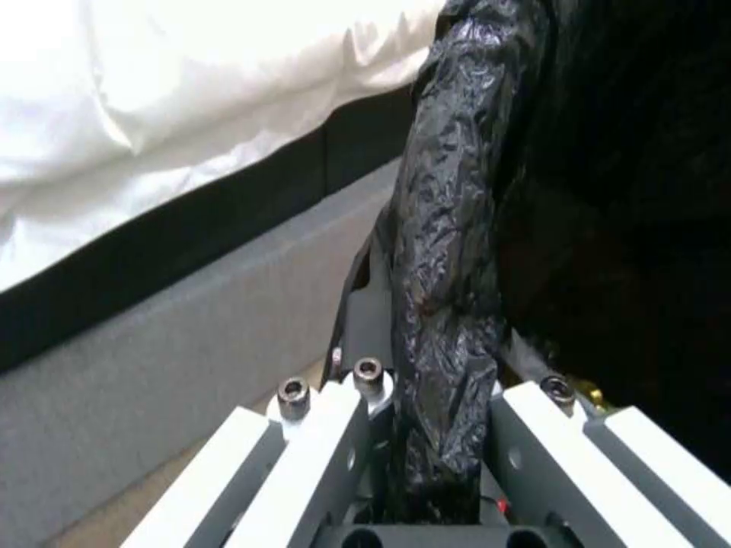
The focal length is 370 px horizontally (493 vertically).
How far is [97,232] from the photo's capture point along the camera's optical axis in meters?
0.275

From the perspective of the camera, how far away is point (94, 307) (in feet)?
1.105

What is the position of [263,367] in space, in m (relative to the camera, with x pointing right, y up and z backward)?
(-0.143, -0.094, -0.510)

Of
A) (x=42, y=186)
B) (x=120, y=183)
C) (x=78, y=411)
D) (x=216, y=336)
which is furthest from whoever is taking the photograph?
(x=216, y=336)

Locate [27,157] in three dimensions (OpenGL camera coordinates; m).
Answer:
(-0.200, 0.052, -0.217)

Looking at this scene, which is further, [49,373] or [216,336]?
[216,336]

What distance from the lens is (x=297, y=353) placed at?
1.799 feet

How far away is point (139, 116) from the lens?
0.265 metres

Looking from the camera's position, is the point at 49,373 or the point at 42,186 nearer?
the point at 42,186

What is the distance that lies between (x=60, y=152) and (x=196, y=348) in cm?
23.0

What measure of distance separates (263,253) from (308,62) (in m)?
0.177

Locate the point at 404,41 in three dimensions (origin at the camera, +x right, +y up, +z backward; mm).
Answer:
(47, 222, -469)

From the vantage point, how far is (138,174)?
0.289 meters

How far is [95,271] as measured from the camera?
0.325m

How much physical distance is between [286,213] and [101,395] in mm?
247

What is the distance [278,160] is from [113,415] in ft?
0.888

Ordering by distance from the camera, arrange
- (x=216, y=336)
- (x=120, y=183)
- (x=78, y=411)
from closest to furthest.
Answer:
(x=120, y=183)
(x=78, y=411)
(x=216, y=336)

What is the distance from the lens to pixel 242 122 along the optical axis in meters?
0.340

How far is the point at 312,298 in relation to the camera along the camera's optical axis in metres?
0.532

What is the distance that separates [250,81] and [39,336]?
0.241m

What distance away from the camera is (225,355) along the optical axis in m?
0.458

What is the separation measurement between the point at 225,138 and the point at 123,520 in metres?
0.347

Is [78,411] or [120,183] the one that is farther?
[78,411]
